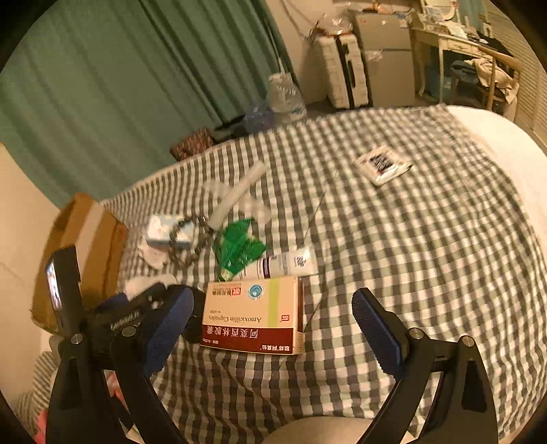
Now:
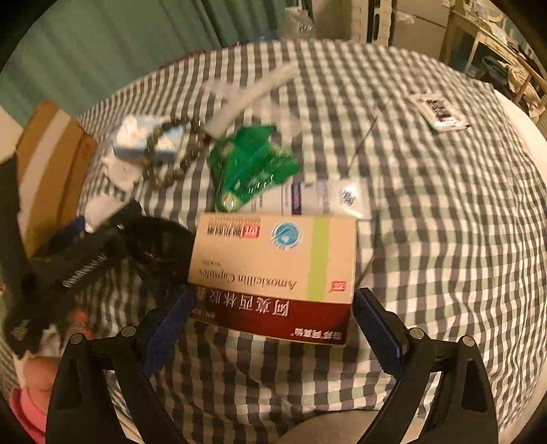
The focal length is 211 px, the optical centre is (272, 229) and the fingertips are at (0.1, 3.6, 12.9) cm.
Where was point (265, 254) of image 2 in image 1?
[244, 303]
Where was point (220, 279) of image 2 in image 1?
[220, 320]
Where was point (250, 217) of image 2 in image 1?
[235, 283]
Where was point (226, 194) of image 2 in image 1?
[223, 270]
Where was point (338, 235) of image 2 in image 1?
[284, 288]
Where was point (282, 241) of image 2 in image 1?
[253, 295]
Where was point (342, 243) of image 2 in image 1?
[287, 292]
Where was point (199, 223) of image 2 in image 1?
[207, 289]
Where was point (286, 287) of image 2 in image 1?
[256, 321]
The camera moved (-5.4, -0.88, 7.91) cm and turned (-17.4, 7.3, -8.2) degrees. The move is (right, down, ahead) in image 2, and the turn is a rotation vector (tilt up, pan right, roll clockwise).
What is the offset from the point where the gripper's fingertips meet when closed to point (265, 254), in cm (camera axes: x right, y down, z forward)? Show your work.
In image 1: (244, 303)
Lens distortion: small
With the camera's turn undone = (244, 303) rotated by (17.4, -7.3, 8.2) degrees = (213, 231)
Parallax in x = 213 - 265 = -52 px
Pixels from centre = 213 - 272 = -59 px
Depth = (focal length × move right - pixels from centre × move ahead) / parallax = (211 × (-5.4) - (-59) × 7.91) / (-52) = (-1139.4 - (-466.69)) / (-52) = -672.71 / (-52) = 12.9 cm
Right of the camera = (x - centre x) × depth / focal length = (265 - 272) × 12.9 / 211 = -0.4 cm
Down from the camera = (y - centre y) × depth / focal length = (254 - 229) × 12.9 / 211 = 1.5 cm
Offset = (right, down, depth) - fingertips = (-0.4, 1.5, 12.9) - (0.1, 3.6, 12.9) = (-0.5, -2.1, 0.0) cm
Is that point where the fingertips would close? no
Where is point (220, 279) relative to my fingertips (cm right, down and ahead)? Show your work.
In image 1: (220, 320)
Lens distortion: too large to triangulate
Depth ≈ 12.2 cm
Right of the camera ≈ -3.2 cm
Down from the camera ≈ 3.0 cm
Offset = (right, down, depth) - fingertips = (-3.2, 3.0, 12.2) - (0.1, 3.6, 12.9) = (-3.3, -0.6, -0.7) cm
Is that point where the fingertips would close? maybe
